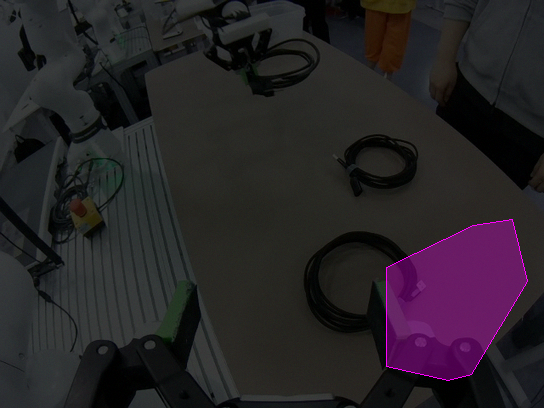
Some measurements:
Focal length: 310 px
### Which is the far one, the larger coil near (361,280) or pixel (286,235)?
Between the larger coil near (361,280) and pixel (286,235), the object deeper in the scene is pixel (286,235).

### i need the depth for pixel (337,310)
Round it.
In this image, the depth of pixel (337,310) is roughly 37 centimeters.

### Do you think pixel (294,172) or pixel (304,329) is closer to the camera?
Of pixel (294,172) and pixel (304,329), the camera is closer to pixel (304,329).

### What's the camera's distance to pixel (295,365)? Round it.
From the lens, pixel (295,365) is about 36 centimeters away.

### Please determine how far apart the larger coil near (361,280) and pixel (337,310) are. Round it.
The 3D distance between the larger coil near (361,280) and pixel (337,310) comes to 7 centimeters.

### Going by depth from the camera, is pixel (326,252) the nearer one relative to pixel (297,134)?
Yes.

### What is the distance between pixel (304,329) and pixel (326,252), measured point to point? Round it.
The straight-line distance between pixel (304,329) and pixel (326,252) is 11 centimeters.

